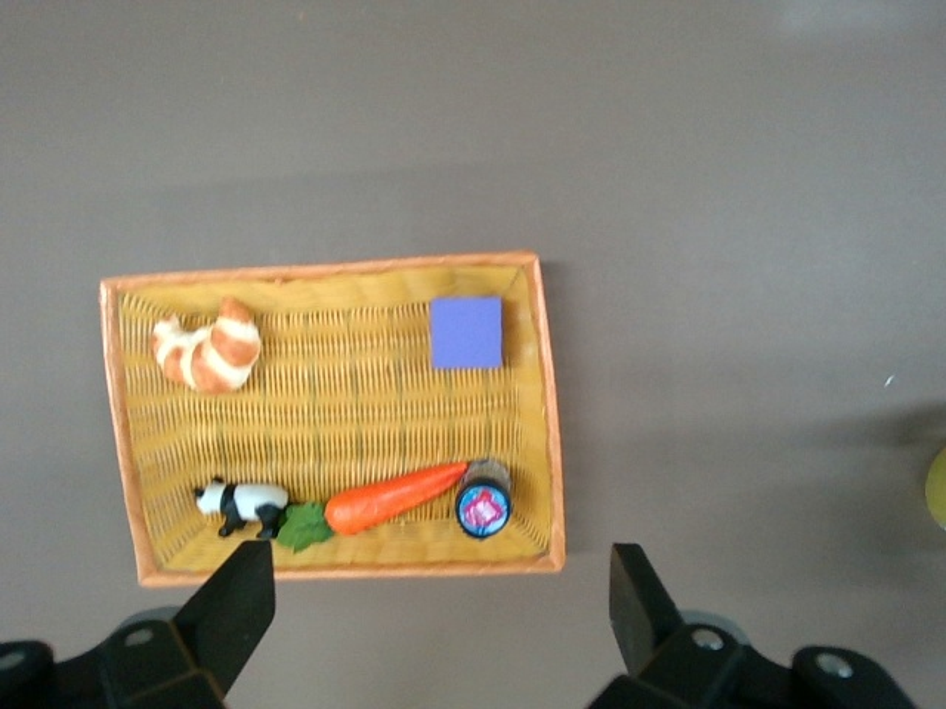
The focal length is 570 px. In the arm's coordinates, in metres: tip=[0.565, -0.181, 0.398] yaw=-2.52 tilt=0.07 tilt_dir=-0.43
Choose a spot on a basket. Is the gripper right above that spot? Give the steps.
Basket: at (343, 406)
Going straight down, the gripper lands at: (481, 412)
Offset right in the picture ≈ -0.136 m
Offset up in the picture ≈ 0.006 m
Picture right, in the arm's axes = (cos(yaw), sin(yaw)) = (cos(-2.52), sin(-2.52)) = (-0.813, -0.582)
Picture up, in the arm's axes = (-sin(yaw), cos(yaw)) = (0.582, -0.813)
Move = offset right × picture right + offset up × picture up = -0.136 × (-0.813, -0.582) + 0.006 × (0.582, -0.813) = (0.114, 0.074) m
New position = tip + move = (0.565, -0.181) + (0.114, 0.074) = (0.679, -0.107) m
Length of the move = √(0.114² + 0.074²) = 0.136 m
Lined up (within 0.02 m)? 0.136 ≥ 0.02, so no
